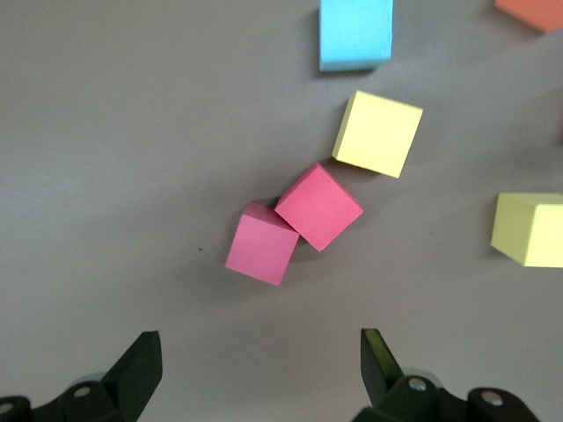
What is the two-direction offset between the gripper axis and the yellow block at (378, 127)? Right: 9.5 centimetres / up: 11.7 centimetres.
Does aligning the hand with the pink block at (319, 208) involve moving right? True or false? True.
wrist camera vertical offset from the gripper's centerline to the pink block at (319, 208) Up: 4.5 centimetres.
Tell me the distance from the camera to the pink block at (319, 208). Approximately 31.7 centimetres.
How far forward of the tool tip is the yellow block at (378, 127), along the tool axis? Approximately 14.7 centimetres.
